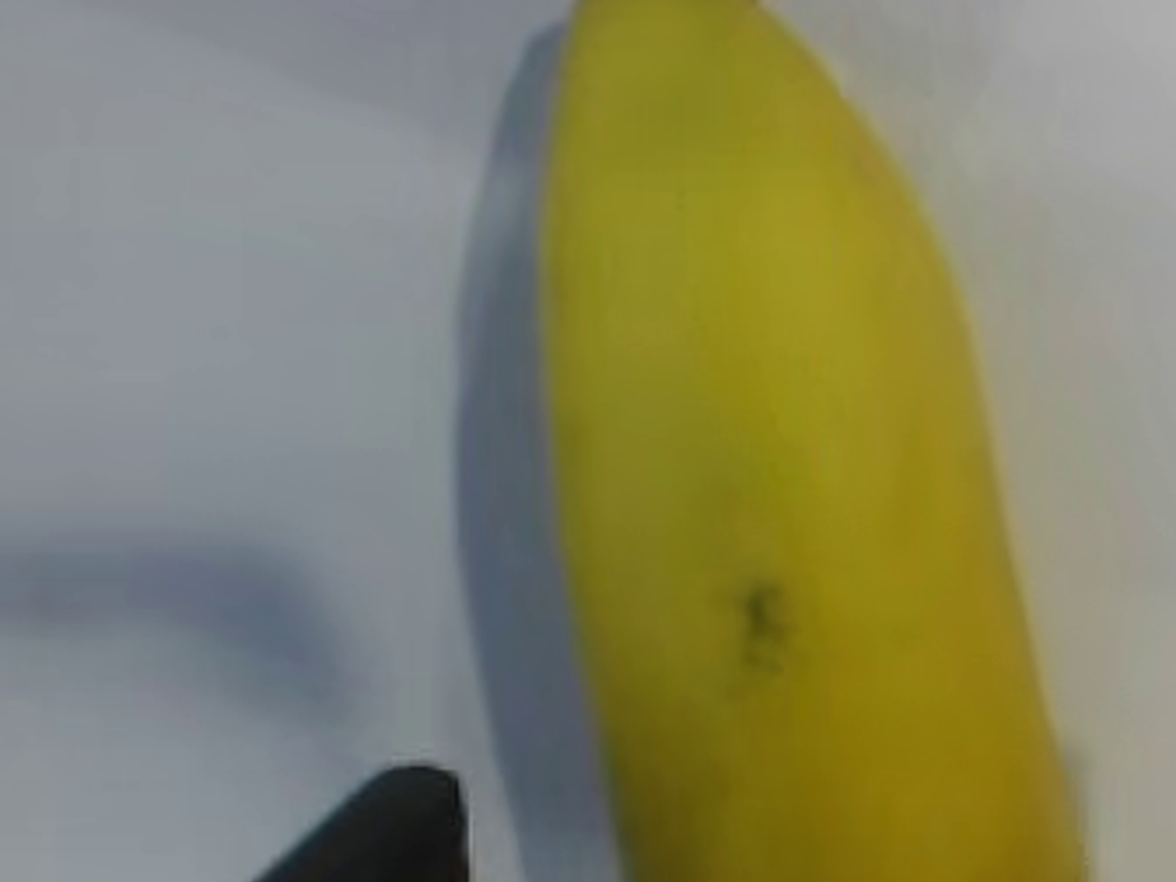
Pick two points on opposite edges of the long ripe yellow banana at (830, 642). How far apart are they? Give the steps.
Real span ≈ 3.1 cm
Opposite edges: (592, 681), (1024, 612)
Span in the image = sqrt((1024 - 592)^2 + (681 - 612)^2) = 437 px
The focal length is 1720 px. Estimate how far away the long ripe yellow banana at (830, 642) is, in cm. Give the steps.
Depth = focal length * real span / span in the image = 1720 * 3.1 / 437 = 12.2 cm
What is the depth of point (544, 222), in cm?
12.2
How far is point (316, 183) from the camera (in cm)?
14.3
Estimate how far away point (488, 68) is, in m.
0.14
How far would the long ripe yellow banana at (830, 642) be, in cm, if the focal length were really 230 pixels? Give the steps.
Depth = focal length * real span / span in the image = 230 * 3.1 / 437 = 1.6 cm
